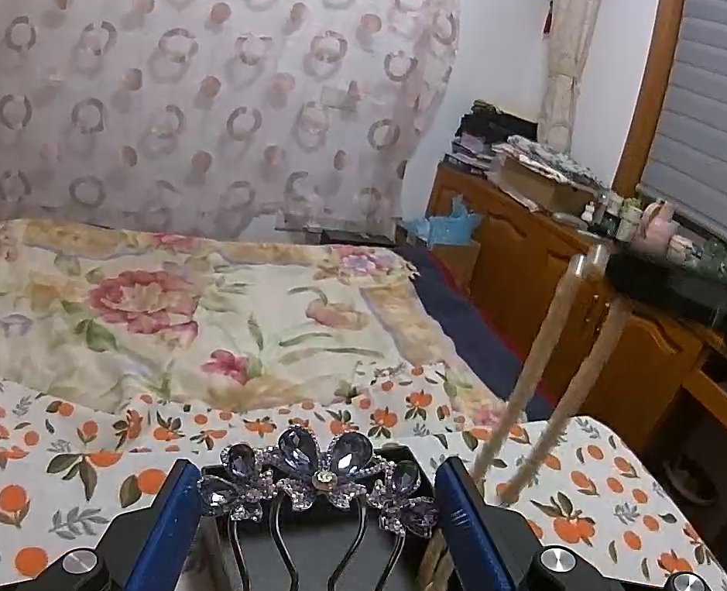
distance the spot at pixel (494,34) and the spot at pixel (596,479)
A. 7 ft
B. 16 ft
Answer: A. 7 ft
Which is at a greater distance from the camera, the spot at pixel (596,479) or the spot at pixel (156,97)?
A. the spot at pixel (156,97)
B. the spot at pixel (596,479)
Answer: A. the spot at pixel (156,97)
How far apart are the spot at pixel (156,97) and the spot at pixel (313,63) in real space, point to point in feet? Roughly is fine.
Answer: 2 ft
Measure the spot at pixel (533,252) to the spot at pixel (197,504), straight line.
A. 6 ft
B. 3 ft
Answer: A. 6 ft
